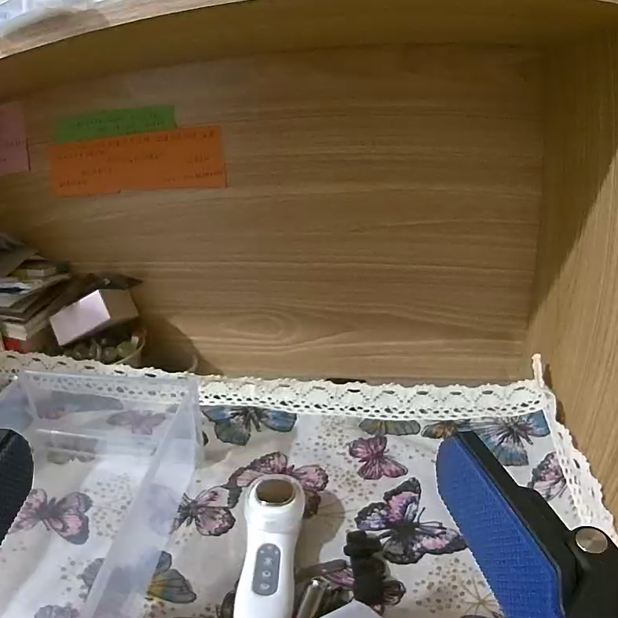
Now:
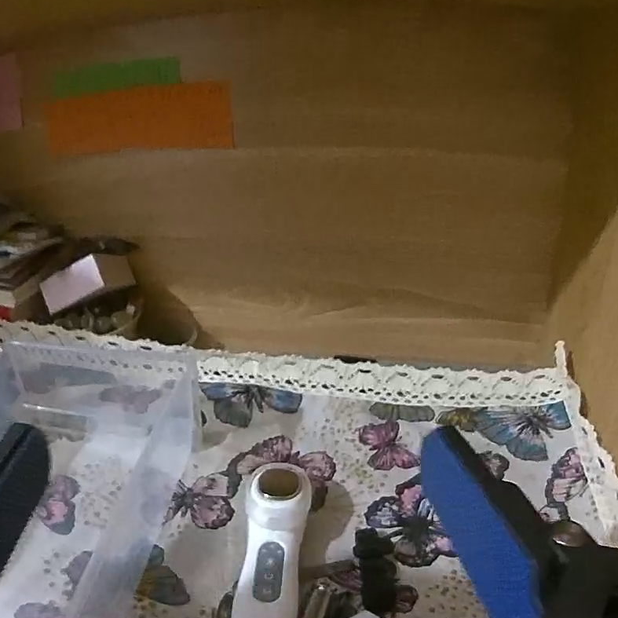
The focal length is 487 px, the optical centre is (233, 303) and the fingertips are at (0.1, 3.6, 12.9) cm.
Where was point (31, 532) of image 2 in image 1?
[48, 543]
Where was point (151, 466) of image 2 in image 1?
[157, 482]
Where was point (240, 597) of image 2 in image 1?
[241, 593]
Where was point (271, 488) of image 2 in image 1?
[267, 495]
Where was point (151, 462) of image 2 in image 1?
[156, 478]
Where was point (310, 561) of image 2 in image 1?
[305, 561]
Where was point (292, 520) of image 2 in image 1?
[287, 524]
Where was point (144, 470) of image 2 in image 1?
[150, 486]
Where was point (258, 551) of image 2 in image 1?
[257, 552]
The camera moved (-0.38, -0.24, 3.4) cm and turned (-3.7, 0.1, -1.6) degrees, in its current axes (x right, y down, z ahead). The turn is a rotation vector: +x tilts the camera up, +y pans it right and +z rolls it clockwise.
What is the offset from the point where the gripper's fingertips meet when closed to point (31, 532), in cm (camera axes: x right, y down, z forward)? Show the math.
Match in image 1: (48, 543)
Lens distortion: too large to triangulate
Depth ≈ 27.4 cm
Right of the camera ≈ -13.2 cm
Down from the camera ≈ 15.1 cm
From the fingertips = (right, down, depth) - fingertips = (-13.2, 15.1, 27.4) - (0.1, 3.6, 12.9) = (-13.3, 11.5, 14.5) cm
Between the fingers? no
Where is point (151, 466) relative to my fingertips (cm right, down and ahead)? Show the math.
Match in image 1: (157, 482)
Lens distortion: too large to triangulate
Depth ≈ 27.1 cm
Right of the camera ≈ -4.8 cm
Down from the camera ≈ 9.6 cm
From the fingertips = (right, down, depth) - fingertips = (-4.8, 9.6, 27.1) - (0.1, 3.6, 12.9) = (-4.9, 6.0, 14.2) cm
Between the fingers? no
